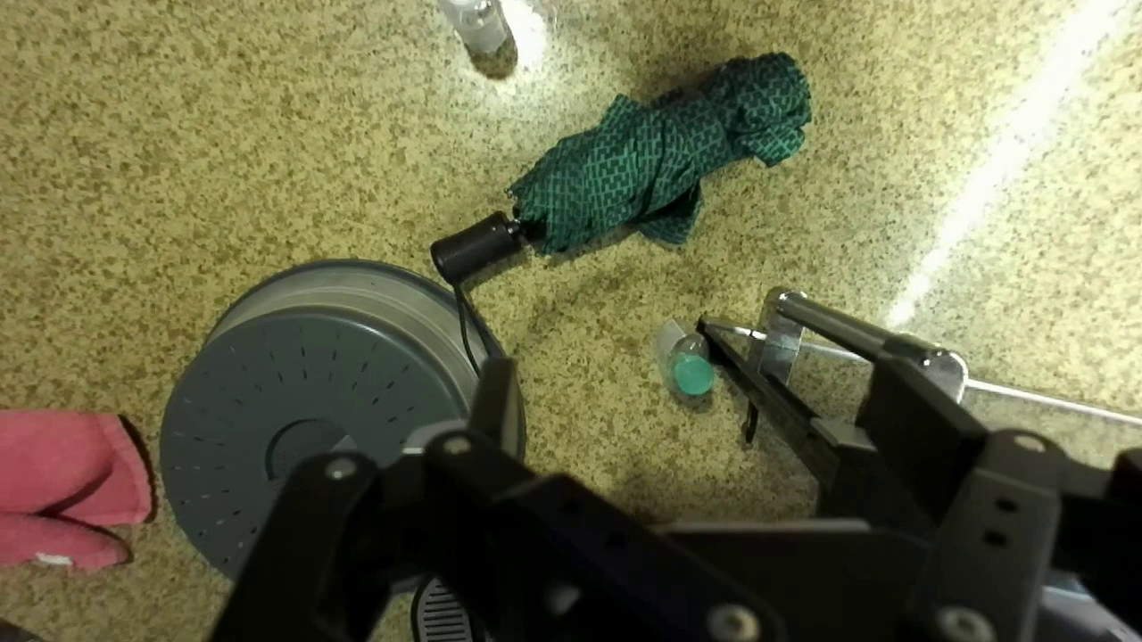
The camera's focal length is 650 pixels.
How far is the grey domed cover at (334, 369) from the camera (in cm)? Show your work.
Real size ~ 23.1 cm
Endpoints: (164, 486), (447, 292)
Apparent size = sqrt((447 - 164)**2 + (486 - 292)**2) = 343 px
Depth = focal length * real size / apparent size = 650 * 23.1 / 343 = 43.8 cm
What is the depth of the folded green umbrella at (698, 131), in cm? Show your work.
Real size ~ 20.6 cm
Endpoints: (540, 252), (794, 59)
Apparent size = sqrt((794 - 540)**2 + (252 - 59)**2) = 319 px
Depth = focal length * real size / apparent size = 650 * 20.6 / 319 = 42.0 cm
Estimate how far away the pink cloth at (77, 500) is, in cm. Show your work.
Real size ~ 12.4 cm
Endpoints: (77, 412), (77, 568)
Apparent size = 568 - 412 = 156 px
Depth = focal length * real size / apparent size = 650 * 12.4 / 156 = 51.7 cm
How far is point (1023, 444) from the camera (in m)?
0.118
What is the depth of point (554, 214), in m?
0.434
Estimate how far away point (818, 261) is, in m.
0.489
